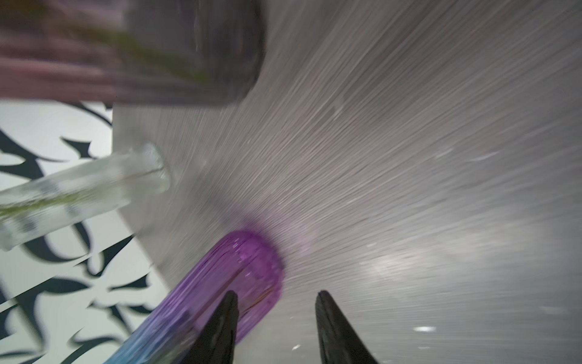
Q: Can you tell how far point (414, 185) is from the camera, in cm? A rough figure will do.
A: About 14 cm
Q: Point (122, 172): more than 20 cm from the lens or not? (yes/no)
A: Yes
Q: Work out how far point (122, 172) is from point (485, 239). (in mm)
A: About 429 mm
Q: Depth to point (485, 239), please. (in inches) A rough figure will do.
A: About 5 in
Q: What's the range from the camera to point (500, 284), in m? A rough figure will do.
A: About 0.13 m
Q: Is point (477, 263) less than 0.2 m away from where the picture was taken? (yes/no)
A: Yes
